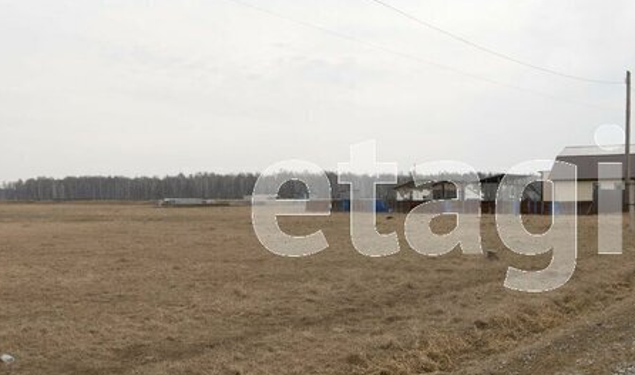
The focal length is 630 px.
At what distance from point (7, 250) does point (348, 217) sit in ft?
89.2

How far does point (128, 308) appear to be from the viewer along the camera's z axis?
13.0 m

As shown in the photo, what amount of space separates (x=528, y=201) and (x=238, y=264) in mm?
36069

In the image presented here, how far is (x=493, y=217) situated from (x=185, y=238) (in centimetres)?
2146

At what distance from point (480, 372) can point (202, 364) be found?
149 inches

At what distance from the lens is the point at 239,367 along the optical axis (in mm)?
8293

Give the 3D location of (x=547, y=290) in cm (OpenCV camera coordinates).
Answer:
(484, 216, 1236)

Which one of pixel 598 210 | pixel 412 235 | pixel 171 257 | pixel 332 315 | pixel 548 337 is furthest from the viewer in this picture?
pixel 598 210

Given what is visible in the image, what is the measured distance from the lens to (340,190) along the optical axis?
8063cm

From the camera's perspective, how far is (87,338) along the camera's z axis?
1059 cm

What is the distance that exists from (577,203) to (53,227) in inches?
1465

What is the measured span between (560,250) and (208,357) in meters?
14.2

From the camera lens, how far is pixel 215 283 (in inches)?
629

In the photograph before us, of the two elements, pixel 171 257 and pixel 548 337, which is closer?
pixel 548 337

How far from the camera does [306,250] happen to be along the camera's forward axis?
2387 centimetres

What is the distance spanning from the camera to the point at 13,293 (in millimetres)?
15425

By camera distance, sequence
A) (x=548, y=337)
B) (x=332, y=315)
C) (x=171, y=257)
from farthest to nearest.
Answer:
(x=171, y=257) → (x=332, y=315) → (x=548, y=337)

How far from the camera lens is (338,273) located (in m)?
17.1

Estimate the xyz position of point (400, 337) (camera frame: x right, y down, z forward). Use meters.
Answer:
(1.29, 2.28, 9.25)

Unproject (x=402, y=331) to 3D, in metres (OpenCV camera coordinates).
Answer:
(1.38, 2.31, 9.72)

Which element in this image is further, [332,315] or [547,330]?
[332,315]

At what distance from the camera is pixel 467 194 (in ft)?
180

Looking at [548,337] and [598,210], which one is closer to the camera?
[548,337]
